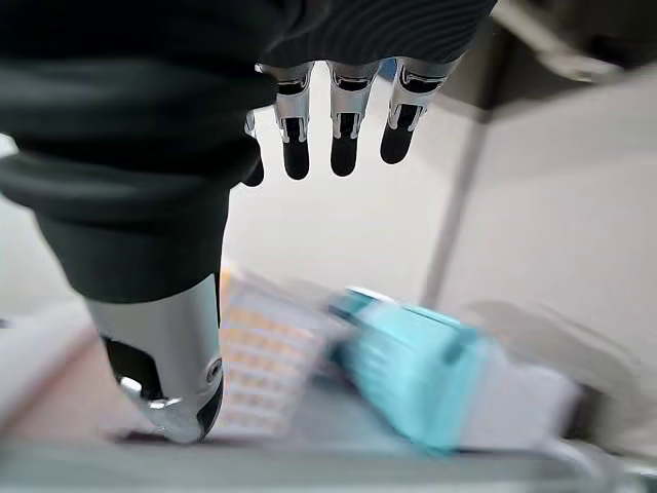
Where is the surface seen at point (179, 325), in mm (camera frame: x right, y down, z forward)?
(-24, 12, 53)

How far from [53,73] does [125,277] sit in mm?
26

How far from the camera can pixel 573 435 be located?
0.486m

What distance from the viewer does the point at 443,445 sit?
1.286ft

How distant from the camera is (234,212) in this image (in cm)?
85.9

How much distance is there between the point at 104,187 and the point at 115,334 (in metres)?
0.026

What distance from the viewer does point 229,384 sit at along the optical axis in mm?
309

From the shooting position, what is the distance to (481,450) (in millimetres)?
411

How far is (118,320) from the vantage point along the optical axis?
4.9cm

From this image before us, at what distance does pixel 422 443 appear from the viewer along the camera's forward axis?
1.291ft

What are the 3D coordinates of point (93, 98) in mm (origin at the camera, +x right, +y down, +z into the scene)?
(-23, -16, 32)

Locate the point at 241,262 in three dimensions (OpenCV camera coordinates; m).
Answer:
(-0.225, 0.032, 0.878)

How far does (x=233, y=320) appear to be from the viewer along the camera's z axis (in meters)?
0.305

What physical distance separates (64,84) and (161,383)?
4.9 centimetres

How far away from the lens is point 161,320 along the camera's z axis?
0.168 feet
